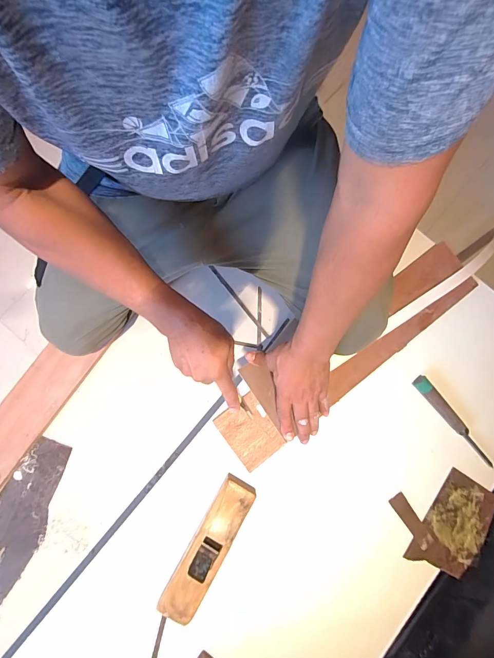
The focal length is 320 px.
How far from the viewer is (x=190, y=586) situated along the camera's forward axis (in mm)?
507

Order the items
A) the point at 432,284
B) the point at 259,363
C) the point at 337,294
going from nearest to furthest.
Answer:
the point at 337,294 < the point at 259,363 < the point at 432,284

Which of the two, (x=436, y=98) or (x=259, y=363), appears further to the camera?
(x=259, y=363)

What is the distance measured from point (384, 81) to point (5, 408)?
820 millimetres

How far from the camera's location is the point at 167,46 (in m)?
0.19

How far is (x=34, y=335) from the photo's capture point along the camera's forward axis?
71.4 cm

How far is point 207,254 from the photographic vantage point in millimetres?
506

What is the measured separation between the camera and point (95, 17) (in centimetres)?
16.7

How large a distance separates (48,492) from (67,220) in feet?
1.98

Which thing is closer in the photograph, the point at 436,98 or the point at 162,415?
the point at 436,98

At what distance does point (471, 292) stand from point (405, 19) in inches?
23.43

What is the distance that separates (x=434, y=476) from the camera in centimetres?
67.5

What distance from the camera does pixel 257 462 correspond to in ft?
1.85

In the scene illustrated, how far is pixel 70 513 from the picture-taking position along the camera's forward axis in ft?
2.17

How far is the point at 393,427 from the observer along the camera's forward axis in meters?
0.79

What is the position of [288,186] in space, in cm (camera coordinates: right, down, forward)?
(5.8, -20.2, 45.6)

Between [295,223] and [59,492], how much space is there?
27.57 inches

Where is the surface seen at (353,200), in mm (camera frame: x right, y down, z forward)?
(91, -110, 278)

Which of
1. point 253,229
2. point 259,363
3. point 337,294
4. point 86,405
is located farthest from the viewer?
point 86,405

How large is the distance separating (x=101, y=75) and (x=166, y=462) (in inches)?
25.83

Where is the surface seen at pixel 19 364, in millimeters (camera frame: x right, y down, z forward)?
(-492, 76, 698)

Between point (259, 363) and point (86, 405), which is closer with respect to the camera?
point (259, 363)

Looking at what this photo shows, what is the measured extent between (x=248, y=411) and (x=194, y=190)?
14.73 inches
